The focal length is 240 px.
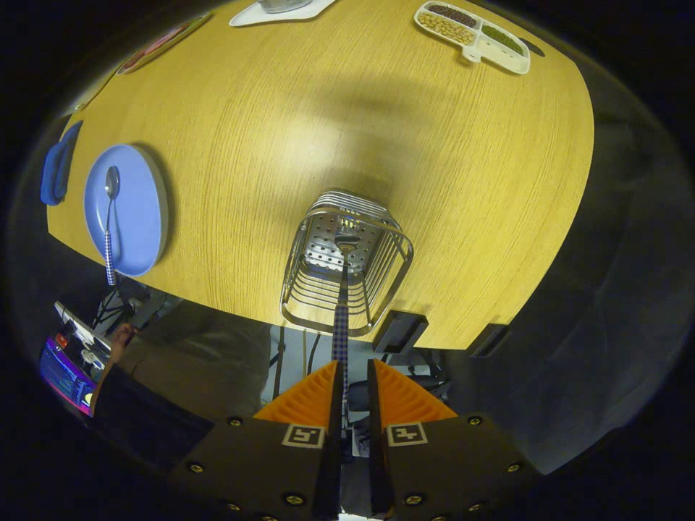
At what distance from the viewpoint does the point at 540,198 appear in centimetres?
22.0

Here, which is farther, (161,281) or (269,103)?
(161,281)

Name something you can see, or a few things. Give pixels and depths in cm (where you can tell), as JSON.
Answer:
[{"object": "spoon", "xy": [109, 217]}, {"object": "blue plate", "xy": [139, 217]}, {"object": "wooden table", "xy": [337, 123], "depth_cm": 19.2}, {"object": "wire cutlery holder", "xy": [321, 253]}, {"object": "fork", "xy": [341, 326]}]

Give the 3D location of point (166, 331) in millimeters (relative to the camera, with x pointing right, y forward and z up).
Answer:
(-407, 392, -175)

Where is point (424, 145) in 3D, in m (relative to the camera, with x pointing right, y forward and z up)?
(0.075, 0.201, 0.132)

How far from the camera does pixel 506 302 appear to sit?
0.301m

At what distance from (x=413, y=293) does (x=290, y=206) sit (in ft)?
0.612

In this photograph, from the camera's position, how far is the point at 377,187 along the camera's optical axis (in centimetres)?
22.4

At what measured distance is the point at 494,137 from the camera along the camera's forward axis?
0.189 m

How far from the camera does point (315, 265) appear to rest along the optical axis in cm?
24.8

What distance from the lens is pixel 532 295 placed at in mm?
332

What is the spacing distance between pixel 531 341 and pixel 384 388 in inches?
26.13

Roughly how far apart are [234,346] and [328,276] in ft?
1.213

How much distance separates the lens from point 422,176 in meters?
0.217

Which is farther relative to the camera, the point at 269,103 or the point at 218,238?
the point at 218,238

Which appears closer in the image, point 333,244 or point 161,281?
point 333,244

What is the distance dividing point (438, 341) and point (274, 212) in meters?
0.317

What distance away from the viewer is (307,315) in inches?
12.05
